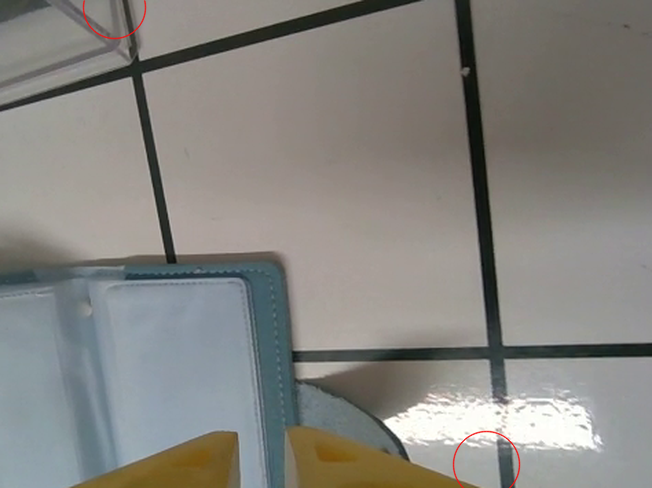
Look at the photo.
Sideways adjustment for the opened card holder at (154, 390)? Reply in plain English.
Approximately 3.7 centimeters left.

